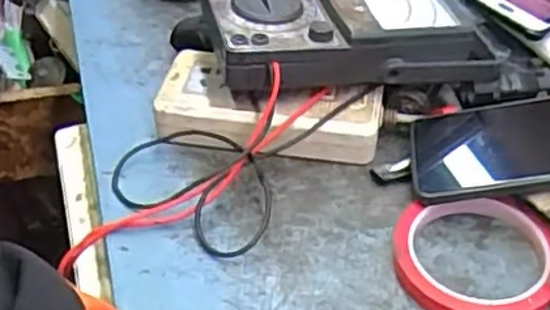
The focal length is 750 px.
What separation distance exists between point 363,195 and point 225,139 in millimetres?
98

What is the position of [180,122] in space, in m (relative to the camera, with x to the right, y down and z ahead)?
(-0.062, -0.022, 0.507)

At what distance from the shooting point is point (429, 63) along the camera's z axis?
0.497m

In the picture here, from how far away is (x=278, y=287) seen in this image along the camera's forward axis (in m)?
0.428

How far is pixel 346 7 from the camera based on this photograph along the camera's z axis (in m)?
0.496

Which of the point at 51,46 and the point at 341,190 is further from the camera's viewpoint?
the point at 51,46

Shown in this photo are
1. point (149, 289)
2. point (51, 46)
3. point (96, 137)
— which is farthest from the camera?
point (51, 46)

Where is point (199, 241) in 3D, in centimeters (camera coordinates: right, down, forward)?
(-4.5, 5.2, 45.7)

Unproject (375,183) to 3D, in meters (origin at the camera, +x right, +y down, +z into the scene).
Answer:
(0.066, 0.019, 0.489)

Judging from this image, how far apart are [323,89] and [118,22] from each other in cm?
22.2

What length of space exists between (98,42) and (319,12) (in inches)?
7.98

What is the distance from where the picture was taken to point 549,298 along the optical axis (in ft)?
1.320

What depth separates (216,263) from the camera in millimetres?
443

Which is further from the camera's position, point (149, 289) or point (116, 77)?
point (116, 77)

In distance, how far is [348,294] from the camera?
16.61 inches

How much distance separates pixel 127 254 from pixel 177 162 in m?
0.084

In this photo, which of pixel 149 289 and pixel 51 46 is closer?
pixel 149 289

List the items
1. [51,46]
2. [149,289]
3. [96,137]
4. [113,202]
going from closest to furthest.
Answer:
[149,289] → [113,202] → [96,137] → [51,46]

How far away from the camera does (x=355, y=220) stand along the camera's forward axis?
46.7cm

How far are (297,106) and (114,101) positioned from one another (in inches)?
5.73

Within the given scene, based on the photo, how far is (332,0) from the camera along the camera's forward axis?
0.507m

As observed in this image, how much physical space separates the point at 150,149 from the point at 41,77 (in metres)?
0.267

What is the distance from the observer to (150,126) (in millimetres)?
531
